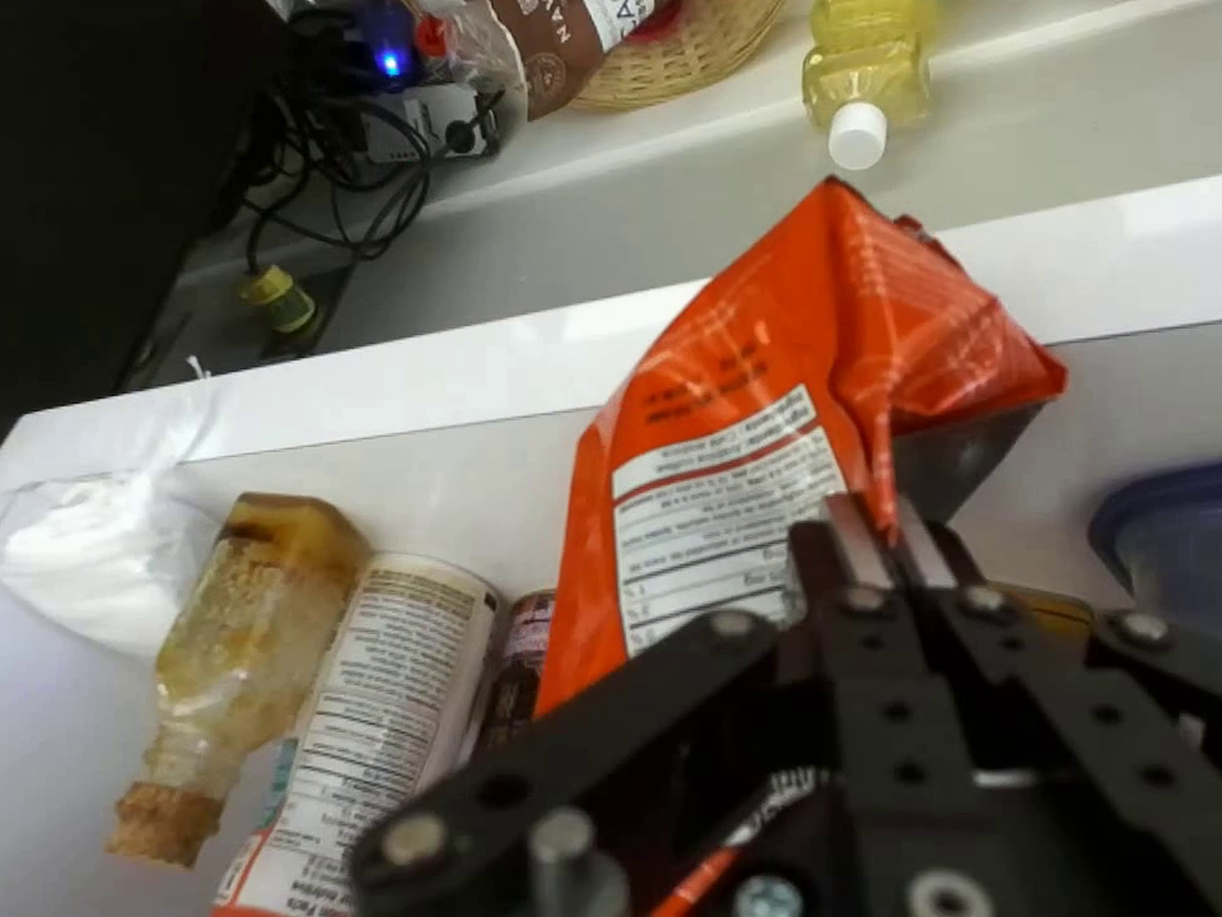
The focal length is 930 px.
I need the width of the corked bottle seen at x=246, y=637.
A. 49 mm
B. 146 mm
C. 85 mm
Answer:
A.
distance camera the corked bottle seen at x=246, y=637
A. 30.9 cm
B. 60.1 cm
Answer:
A.
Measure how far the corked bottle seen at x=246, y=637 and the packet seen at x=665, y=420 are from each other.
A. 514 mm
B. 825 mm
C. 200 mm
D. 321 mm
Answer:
C.
